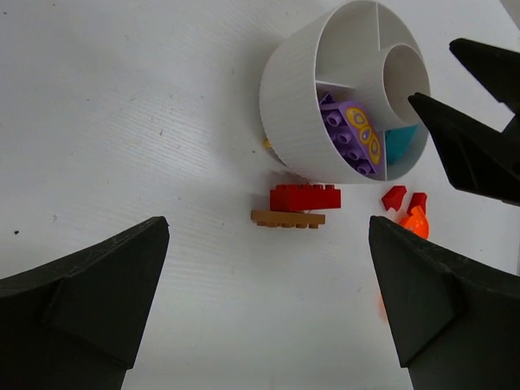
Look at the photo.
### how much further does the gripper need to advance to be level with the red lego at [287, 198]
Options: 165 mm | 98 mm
98 mm

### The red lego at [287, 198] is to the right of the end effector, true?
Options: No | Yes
Yes

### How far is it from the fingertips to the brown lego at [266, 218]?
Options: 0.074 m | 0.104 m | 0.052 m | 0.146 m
0.146 m

